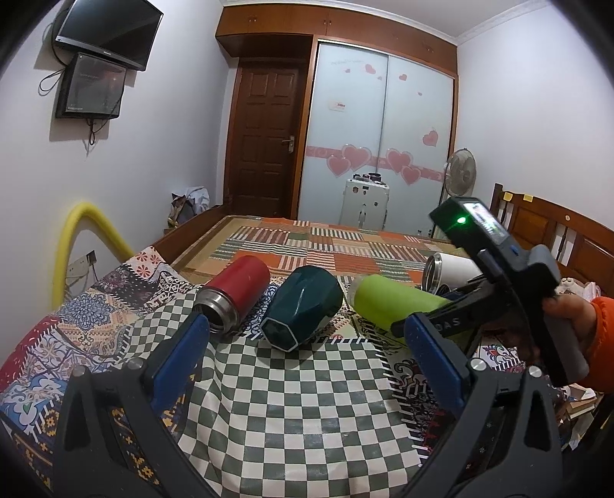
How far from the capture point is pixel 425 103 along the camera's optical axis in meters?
1.771

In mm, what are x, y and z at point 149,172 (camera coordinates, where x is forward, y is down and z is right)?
(1267, -501, -1060)

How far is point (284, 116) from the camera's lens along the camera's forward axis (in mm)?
2387

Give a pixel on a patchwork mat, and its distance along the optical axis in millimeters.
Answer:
(325,244), 1078 millimeters

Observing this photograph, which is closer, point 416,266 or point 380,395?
point 380,395

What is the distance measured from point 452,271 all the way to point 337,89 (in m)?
2.085

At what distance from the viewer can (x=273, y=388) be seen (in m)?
0.180

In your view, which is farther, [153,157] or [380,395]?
[153,157]

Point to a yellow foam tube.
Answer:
(63, 248)

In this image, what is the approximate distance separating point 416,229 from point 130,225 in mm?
2458

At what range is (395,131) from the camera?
1900 mm

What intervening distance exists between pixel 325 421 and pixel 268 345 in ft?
0.348

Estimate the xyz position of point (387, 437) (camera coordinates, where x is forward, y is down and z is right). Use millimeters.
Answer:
(133, 151, 63)

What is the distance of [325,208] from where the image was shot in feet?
7.157

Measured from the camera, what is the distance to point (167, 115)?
1.289m

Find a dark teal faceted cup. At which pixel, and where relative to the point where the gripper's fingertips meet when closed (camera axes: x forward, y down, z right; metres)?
(304, 306), offset (0.088, 0.021, -0.003)

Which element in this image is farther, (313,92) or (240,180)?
(240,180)

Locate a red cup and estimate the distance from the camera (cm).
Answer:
(237,291), 24.2 cm

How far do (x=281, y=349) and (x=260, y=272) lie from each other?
106 millimetres

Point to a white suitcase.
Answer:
[365, 203]

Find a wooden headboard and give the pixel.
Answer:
(553, 226)

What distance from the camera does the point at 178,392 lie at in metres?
0.069

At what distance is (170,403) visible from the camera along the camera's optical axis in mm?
61
